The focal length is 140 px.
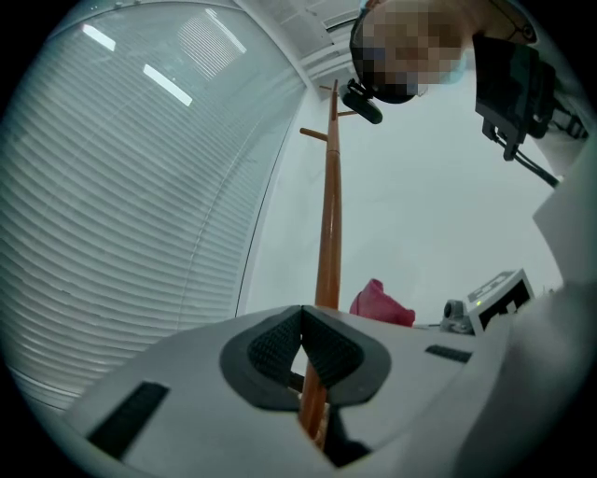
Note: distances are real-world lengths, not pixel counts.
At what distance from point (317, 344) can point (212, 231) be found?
1.464ft

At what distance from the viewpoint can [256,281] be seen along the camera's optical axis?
49.5cm

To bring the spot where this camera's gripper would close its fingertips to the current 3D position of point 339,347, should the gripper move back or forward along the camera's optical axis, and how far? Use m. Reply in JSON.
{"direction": "back", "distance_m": 0.046}

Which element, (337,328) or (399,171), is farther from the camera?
(399,171)

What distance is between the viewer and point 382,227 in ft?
1.583

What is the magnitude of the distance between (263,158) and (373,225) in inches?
21.77

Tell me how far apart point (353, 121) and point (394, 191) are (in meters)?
0.584

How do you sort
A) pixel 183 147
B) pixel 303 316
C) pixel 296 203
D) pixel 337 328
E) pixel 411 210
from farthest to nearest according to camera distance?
1. pixel 296 203
2. pixel 411 210
3. pixel 183 147
4. pixel 303 316
5. pixel 337 328

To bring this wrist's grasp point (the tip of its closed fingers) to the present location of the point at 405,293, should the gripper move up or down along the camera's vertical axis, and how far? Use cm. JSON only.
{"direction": "down", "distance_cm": 12.7}

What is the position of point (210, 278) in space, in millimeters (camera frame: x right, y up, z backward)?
(-280, -125, -390)

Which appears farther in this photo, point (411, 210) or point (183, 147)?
point (411, 210)

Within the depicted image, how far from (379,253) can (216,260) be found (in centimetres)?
55.4

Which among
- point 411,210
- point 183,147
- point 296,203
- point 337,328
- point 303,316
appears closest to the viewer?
point 337,328

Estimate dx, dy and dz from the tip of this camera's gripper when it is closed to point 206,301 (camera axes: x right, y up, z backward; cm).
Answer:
(-29.7, -14.1, -26.1)

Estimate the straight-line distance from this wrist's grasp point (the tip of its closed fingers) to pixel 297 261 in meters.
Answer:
0.476

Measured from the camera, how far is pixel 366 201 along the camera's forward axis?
54.2cm

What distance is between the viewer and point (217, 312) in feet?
1.295

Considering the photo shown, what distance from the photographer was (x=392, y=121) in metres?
0.562

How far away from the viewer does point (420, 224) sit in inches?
16.26

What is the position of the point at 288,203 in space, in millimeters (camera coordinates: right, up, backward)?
(-49, 158, -611)

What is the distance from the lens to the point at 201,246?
37.4 cm

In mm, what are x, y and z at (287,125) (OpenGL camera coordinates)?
(-73, 698, -730)

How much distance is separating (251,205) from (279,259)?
9.27 inches

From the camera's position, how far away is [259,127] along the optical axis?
0.569 meters

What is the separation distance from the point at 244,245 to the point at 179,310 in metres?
0.300

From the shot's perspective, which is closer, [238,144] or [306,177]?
[238,144]

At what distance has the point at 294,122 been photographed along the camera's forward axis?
0.715 m
